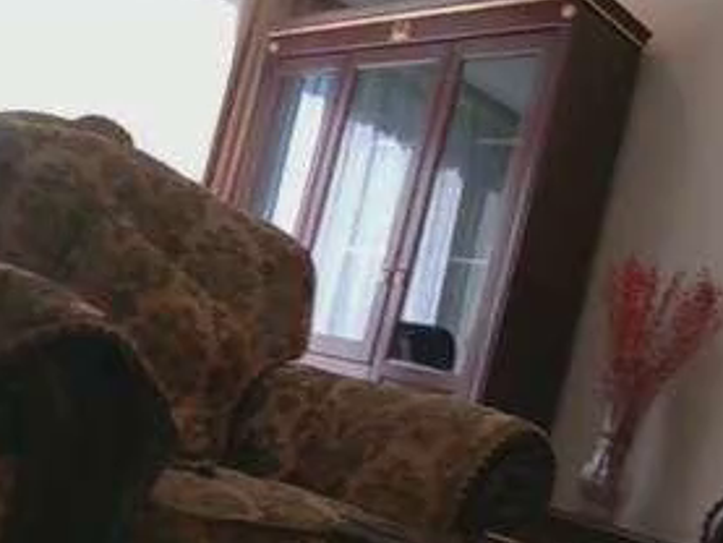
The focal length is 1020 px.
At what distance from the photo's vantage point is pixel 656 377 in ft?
9.294

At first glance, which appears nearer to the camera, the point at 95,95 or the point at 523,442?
the point at 523,442

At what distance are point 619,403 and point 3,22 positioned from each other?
2389 millimetres

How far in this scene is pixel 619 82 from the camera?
324.4 centimetres

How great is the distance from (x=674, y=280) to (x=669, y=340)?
208mm

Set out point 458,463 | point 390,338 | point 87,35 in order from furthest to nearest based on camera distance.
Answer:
point 87,35, point 390,338, point 458,463

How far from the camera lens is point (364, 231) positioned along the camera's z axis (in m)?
3.482

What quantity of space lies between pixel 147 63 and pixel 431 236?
4.455 ft

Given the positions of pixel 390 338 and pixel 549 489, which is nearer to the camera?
pixel 549 489

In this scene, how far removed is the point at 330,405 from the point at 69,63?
2.273 m

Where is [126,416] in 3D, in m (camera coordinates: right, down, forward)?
(-0.273, 0.170, 1.173)

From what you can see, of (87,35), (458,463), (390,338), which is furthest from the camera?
(87,35)

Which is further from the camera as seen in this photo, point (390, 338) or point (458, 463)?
point (390, 338)

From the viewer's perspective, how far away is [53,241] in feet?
5.618

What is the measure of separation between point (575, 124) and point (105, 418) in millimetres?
2247

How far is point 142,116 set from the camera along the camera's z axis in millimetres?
3840

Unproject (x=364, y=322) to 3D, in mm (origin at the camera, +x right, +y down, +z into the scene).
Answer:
(8, 174, 3374)

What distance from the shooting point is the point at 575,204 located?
3.152 meters

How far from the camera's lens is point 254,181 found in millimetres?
4132

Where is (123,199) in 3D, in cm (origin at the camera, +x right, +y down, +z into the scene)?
(-42.4, -12.5, 183.3)

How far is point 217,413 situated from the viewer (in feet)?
6.111

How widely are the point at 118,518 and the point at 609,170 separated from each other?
2.394 metres

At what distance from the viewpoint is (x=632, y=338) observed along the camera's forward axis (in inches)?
112.35
